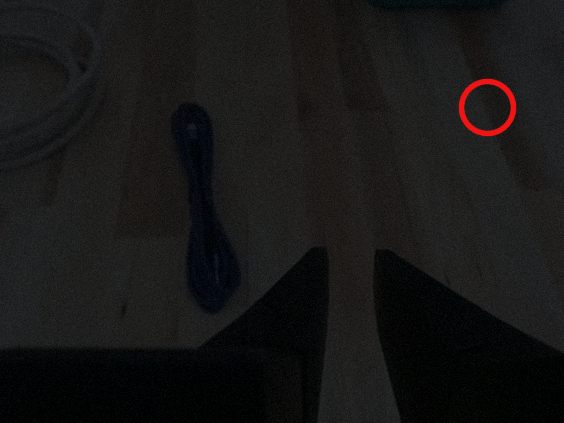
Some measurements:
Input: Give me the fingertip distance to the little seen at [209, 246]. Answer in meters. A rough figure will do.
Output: 0.18
